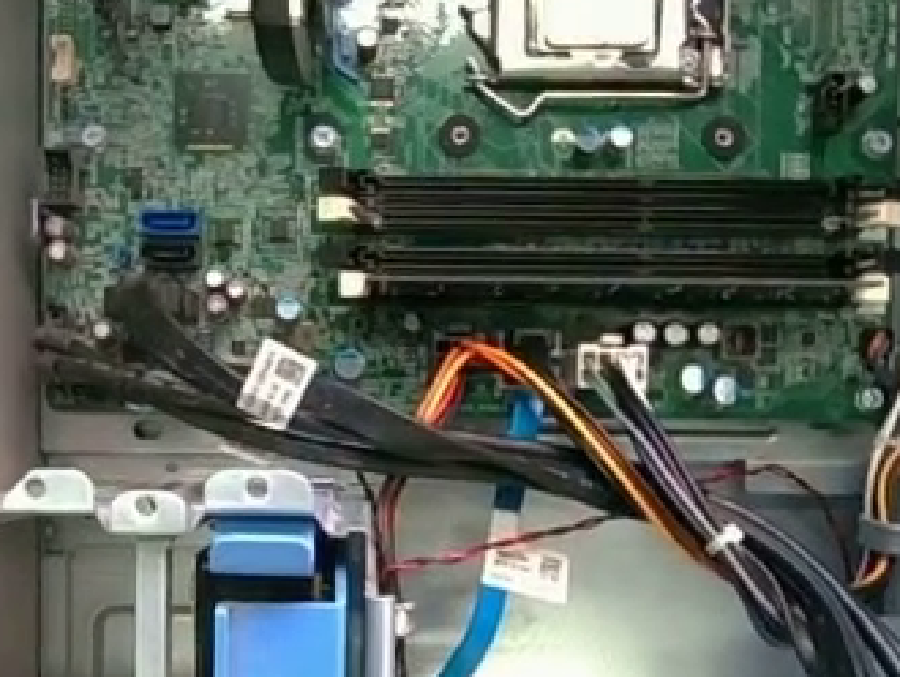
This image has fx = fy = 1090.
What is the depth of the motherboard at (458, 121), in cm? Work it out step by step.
Real size ~ 24.3 cm
Opposite edges: (45, 121), (898, 121)
Size in pixels = 898 - 45 = 853 px
Distance = focal length * real size / size in pixels = 1090 * 24.3 / 853 = 31.1 cm
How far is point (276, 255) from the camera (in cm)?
30.8
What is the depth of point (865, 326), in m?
0.31
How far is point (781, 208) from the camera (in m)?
0.30
